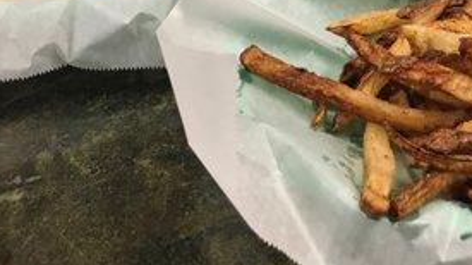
How wide is the crispy skin-on fry near (345, 95), so I know how far to open the claw?
0.4 inches
How long does the crispy skin-on fry near (345, 95) measure from end to end?
3.7 inches
